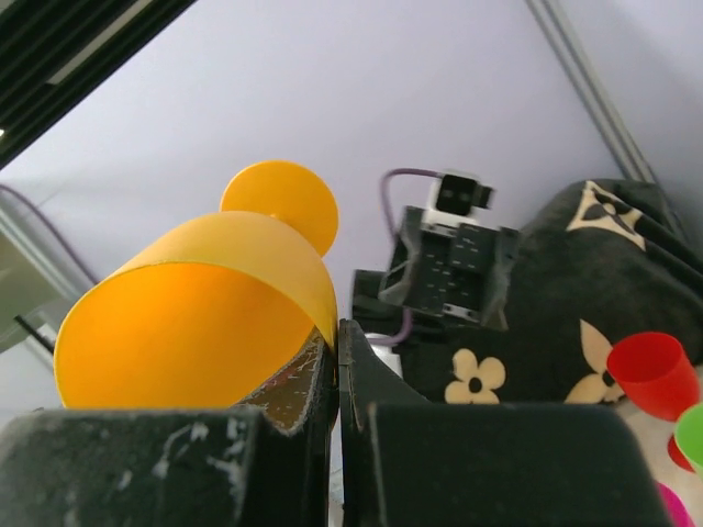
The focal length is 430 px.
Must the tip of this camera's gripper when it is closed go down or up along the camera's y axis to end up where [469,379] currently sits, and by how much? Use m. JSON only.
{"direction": "down", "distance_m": 0.155}

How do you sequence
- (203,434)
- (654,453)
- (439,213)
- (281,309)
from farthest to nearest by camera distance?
(654,453) → (439,213) → (281,309) → (203,434)

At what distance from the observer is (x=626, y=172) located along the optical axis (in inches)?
30.67

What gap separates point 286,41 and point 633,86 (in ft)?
1.876

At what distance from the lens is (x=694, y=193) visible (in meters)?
0.701

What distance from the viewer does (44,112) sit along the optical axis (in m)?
2.963

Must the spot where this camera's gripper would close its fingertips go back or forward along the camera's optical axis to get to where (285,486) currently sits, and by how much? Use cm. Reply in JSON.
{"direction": "back", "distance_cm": 10.7}

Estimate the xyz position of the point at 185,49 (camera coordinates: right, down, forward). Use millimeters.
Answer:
(-294, -384, 754)

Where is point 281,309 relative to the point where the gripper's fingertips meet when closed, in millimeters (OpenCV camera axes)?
(-27, -2, 40)

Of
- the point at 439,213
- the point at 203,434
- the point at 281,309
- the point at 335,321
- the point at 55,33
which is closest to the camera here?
the point at 203,434

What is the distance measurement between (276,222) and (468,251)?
284mm

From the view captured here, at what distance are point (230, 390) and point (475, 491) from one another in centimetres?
16.1

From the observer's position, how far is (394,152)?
0.793m

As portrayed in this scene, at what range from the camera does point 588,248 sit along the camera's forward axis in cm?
65.0

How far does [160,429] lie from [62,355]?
0.121 meters

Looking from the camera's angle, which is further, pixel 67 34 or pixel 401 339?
pixel 67 34

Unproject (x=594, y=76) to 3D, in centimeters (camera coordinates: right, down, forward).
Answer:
(41.4, -32.5, 72.4)

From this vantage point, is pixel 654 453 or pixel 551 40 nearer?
pixel 654 453

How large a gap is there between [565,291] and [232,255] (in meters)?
0.632

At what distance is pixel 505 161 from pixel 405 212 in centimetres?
45.9

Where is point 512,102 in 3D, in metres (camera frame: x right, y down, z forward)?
(0.287, -0.293, 0.762)

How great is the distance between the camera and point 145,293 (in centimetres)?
16.1

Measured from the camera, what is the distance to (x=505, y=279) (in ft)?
1.138

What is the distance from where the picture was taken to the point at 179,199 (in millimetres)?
831

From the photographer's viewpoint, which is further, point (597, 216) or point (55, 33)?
point (55, 33)

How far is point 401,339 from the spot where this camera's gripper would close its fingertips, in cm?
35.8

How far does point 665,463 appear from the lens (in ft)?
1.837
